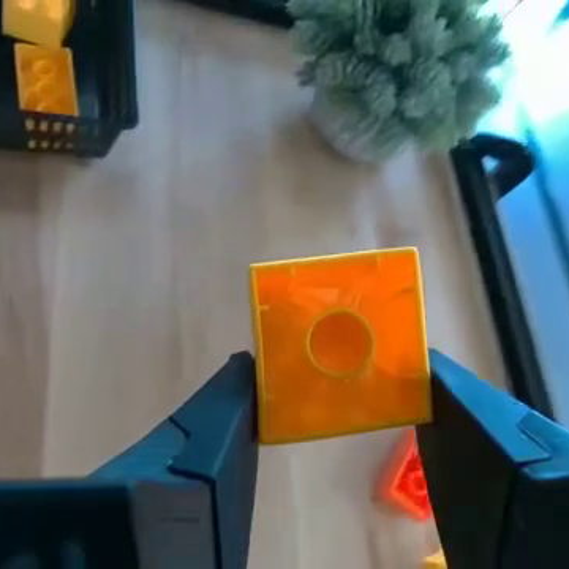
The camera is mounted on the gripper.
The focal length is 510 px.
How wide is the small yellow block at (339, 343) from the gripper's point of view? 3.0 centimetres.
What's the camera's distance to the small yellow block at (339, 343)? 9.0 centimetres.
